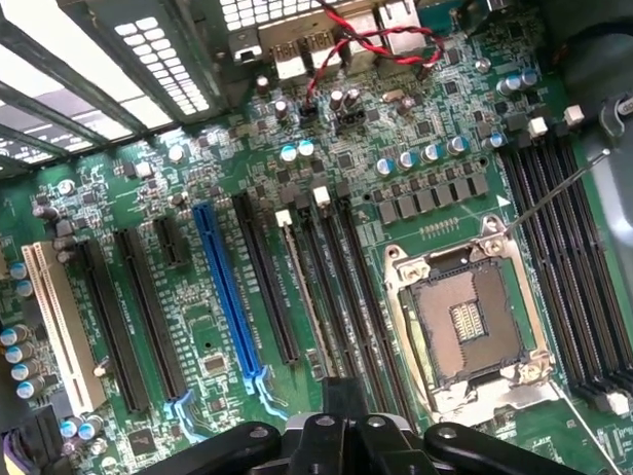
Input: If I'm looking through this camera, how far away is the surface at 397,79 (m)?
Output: Approximately 0.217 m.
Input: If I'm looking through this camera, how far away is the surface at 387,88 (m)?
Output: Approximately 0.217 m.
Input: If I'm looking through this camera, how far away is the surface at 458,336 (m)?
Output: Approximately 0.217 m.
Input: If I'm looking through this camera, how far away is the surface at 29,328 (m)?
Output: Approximately 0.202 m.
